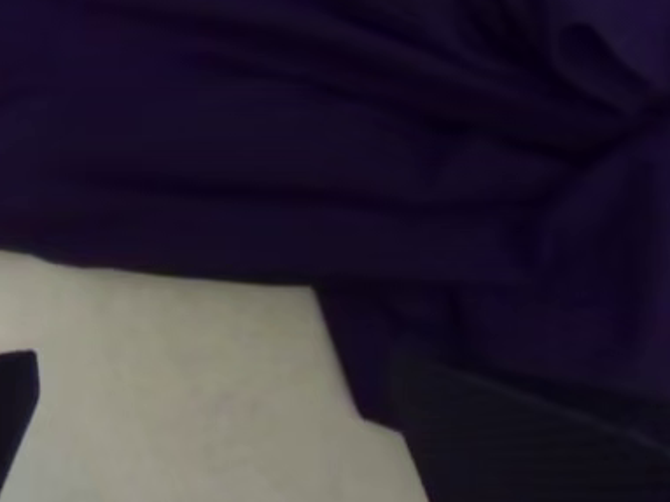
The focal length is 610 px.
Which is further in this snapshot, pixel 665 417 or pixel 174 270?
pixel 174 270

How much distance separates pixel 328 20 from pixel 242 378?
0.135 meters

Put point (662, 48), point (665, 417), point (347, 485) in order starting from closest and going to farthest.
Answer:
point (665, 417) → point (662, 48) → point (347, 485)

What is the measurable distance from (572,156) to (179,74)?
152 mm

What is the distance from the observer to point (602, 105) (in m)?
0.195

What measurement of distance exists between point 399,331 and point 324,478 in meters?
0.064

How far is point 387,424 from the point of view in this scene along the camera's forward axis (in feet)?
0.750

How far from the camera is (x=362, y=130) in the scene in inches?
8.45

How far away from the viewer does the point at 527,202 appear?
0.223 metres

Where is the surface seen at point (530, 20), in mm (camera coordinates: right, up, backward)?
(70, 77, -190)

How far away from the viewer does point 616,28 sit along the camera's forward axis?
0.579ft

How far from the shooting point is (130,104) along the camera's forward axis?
0.651ft

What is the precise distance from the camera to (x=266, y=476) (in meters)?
0.220

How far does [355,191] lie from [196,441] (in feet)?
0.359

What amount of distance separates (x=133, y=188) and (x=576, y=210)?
0.160 m

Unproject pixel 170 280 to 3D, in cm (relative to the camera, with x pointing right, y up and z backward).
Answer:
(-6.1, -1.1, -22.0)

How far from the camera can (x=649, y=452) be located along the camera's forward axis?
0.167 feet

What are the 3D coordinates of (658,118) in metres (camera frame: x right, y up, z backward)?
(0.122, 0.046, -0.198)

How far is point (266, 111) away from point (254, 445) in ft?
0.406

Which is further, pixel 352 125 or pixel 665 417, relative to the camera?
pixel 352 125

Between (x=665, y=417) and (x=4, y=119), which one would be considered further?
(x=4, y=119)

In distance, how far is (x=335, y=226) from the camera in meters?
0.210

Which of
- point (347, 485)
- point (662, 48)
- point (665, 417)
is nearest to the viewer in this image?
point (665, 417)
